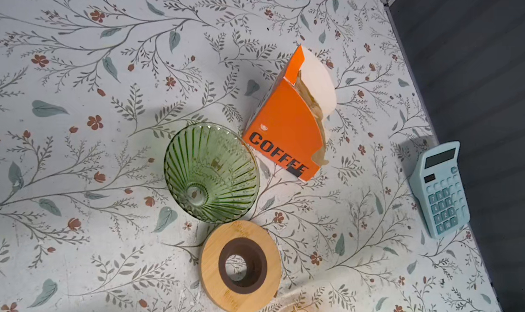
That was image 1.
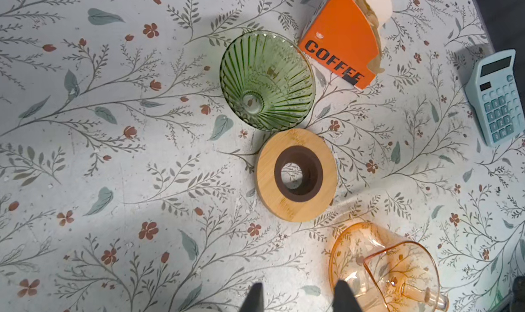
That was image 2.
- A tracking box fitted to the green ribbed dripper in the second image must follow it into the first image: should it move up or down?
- Down.
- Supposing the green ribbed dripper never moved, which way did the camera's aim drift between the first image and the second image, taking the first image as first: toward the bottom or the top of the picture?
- The bottom.
